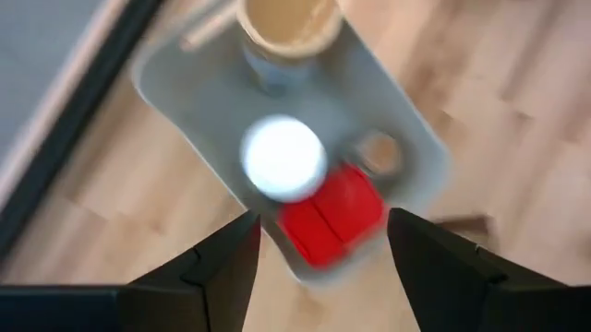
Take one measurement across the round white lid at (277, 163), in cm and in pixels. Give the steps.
Real size ≈ 4.4 cm
Endpoints: (255, 186), (311, 130)
Size in pixels = √((311 − 255)² + (186 − 130)²) = 79 px
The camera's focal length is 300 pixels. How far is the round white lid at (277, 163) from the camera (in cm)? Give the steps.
Distance from the camera = focal length × real size ÷ size in pixels = 300 × 4.4 ÷ 79 = 16.7 cm
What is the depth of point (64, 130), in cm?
24.1
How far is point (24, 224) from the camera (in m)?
0.252
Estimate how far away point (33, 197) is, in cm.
24.4
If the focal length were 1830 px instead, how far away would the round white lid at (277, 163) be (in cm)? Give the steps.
Distance from the camera = focal length × real size ÷ size in pixels = 1830 × 4.4 ÷ 79 = 101.9 cm
